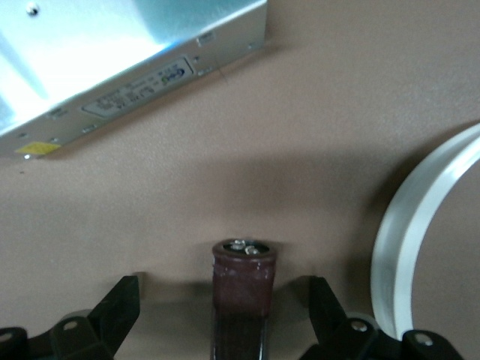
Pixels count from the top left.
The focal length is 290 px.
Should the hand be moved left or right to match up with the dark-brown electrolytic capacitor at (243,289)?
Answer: To bring the tool in line with the dark-brown electrolytic capacitor at (243,289), nudge it right.
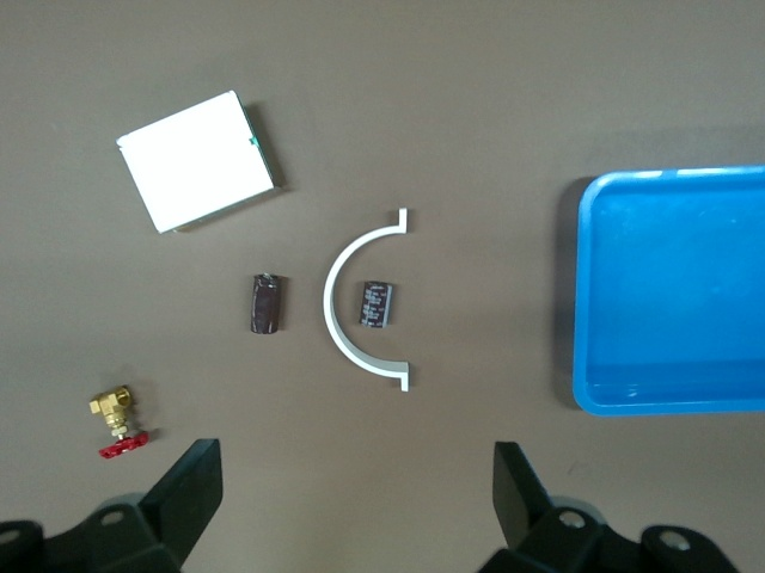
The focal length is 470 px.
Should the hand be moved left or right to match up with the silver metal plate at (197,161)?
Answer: To bring the tool in line with the silver metal plate at (197,161), nudge it left.
